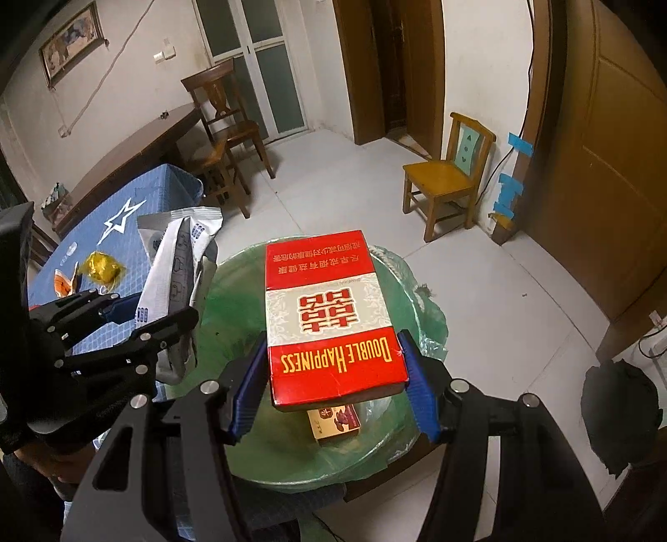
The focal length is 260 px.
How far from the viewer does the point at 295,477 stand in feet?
0.46

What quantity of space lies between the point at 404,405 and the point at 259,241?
1.26 m

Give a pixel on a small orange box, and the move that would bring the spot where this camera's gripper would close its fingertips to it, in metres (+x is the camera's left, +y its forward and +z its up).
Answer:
[338,421], offset (-0.001, 0.105, -0.113)

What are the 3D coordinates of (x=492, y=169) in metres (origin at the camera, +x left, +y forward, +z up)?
(-0.679, 0.888, 0.464)

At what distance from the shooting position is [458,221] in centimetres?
118.9

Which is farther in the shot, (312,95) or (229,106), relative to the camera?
(312,95)

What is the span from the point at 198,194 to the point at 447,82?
43.12 inches

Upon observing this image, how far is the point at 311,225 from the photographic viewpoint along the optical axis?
1319 mm

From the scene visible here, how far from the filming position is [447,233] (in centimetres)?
115.0

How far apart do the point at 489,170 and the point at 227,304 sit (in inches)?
44.60

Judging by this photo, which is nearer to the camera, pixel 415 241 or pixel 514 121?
pixel 514 121

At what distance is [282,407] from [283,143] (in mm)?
2385

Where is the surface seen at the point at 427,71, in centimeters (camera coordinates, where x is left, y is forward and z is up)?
(-58.6, 118.0, 132.2)

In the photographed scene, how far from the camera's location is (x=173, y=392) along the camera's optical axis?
18.0 centimetres

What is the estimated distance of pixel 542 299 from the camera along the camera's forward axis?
2.813 ft

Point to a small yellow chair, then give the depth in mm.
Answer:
(446, 175), 1004 mm

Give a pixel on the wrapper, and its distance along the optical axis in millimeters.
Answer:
[175, 267], 153 millimeters

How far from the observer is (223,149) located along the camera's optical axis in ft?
3.92

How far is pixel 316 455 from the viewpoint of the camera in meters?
0.20

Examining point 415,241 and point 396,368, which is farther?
point 415,241
